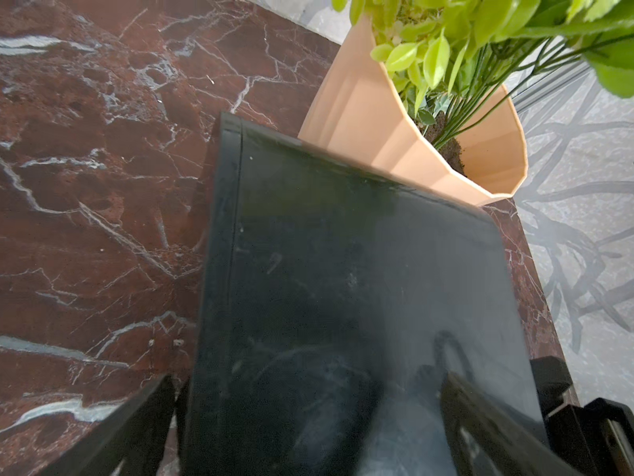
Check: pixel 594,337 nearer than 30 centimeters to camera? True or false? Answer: false
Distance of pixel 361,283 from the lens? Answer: 13.2 centimeters
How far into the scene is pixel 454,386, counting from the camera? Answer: 8.8 centimeters
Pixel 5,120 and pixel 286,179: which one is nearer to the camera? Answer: pixel 286,179
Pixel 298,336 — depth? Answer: 10.4 centimeters
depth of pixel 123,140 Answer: 24.8 centimeters
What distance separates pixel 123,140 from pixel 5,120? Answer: 8.0 centimeters
